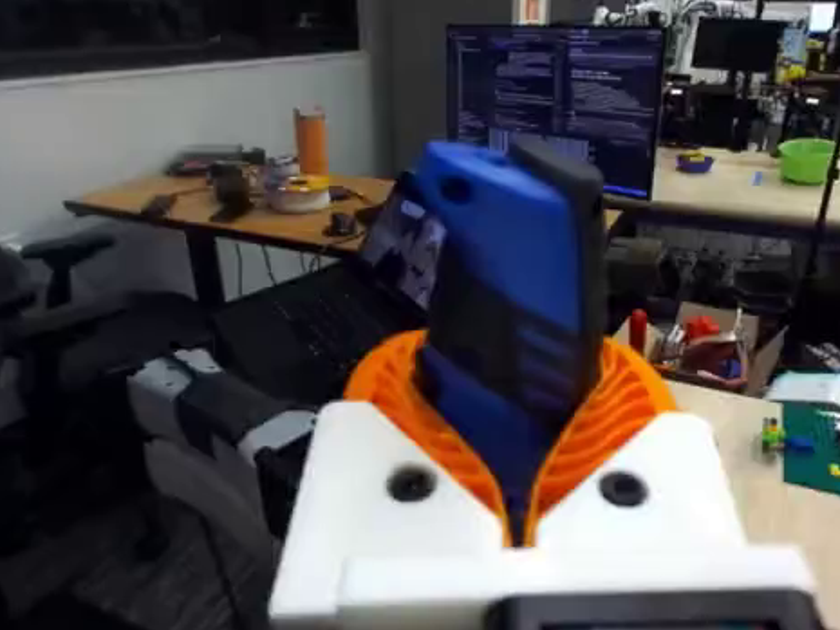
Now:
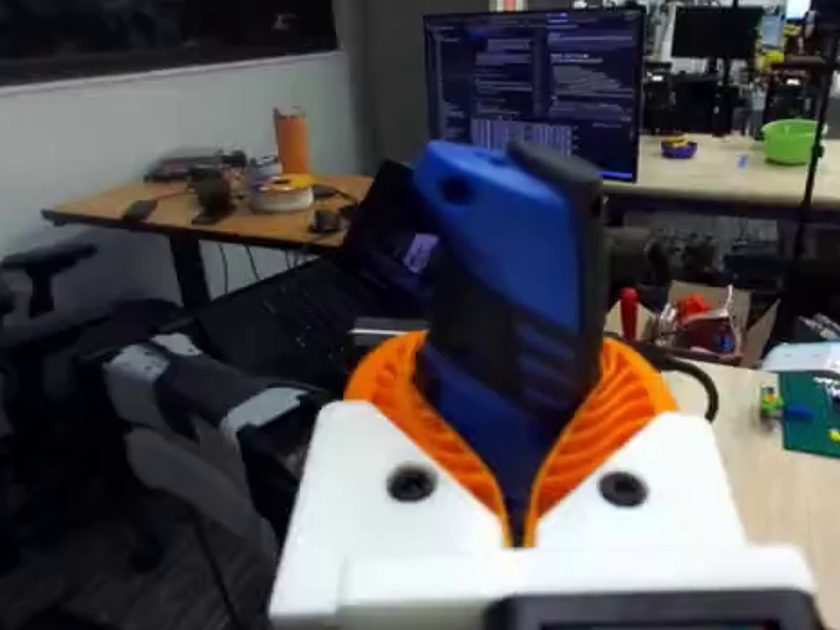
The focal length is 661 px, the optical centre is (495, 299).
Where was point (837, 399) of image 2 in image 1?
[839, 433]
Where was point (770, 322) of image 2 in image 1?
[777, 349]
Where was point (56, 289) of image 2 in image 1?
[75, 281]
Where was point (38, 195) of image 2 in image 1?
[61, 186]
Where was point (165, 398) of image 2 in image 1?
[185, 413]
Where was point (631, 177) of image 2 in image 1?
[646, 194]
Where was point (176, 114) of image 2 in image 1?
[198, 109]
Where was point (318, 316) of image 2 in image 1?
[332, 325]
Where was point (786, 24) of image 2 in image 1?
[809, 38]
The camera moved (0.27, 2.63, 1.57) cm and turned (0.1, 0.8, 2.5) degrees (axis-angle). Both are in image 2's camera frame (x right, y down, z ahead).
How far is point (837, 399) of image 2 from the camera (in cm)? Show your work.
Same point in image 1: (839, 433)
Lens distortion: small
Without the rotation = (839, 433) rotated by (-0.1, -0.8, -2.5) degrees = (833, 418)
Parallax in y = 418 − 399 = 19 px
Pixels from centre = 418 − 299 = 119 px
Depth = (focal length × move down − pixels from centre × move ahead) / parallax = (661 × 2.63 − 119 × 1.57) / 19 = (1738.43 − 186.83) / 19 = 1551.6 / 19 = 81.7 cm
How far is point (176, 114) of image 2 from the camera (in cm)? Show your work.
Same point in image 1: (198, 109)
Lens distortion: small
Without the rotation = (198, 109) rotated by (-0.1, -0.8, -2.5) degrees = (179, 122)
Parallax in y = 122 − 114 = 8 px, too small to triangulate
Depth by eye ≈ 255.1 cm
